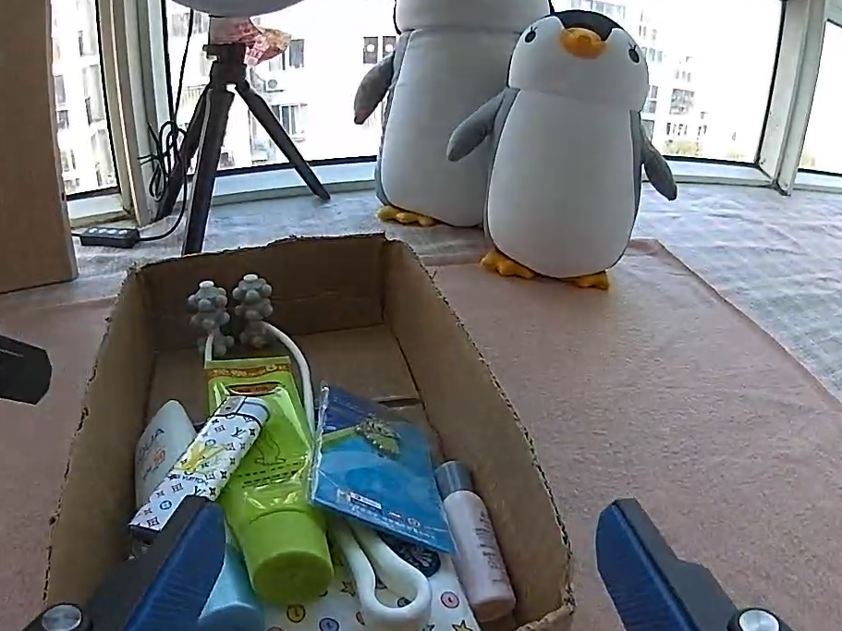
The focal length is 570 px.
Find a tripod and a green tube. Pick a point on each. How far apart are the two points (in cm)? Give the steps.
Tripod: pixel (227, 75), depth ≈ 41.4 cm
Green tube: pixel (278, 529), depth ≈ 16.8 cm
Gap across the image ≈ 30.1 cm
Depth gap = 41.4 - 16.8 = 24.6 cm
Distance = √(gap across the image² + depth gap²) = √(30.1² + 24.6²) = 38.9 cm
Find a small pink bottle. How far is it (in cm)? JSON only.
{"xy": [479, 559], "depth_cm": 19.5}
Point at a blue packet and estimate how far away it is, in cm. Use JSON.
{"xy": [371, 459], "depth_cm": 22.4}
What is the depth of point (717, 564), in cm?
21.7
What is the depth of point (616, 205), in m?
0.377
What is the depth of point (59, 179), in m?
0.388
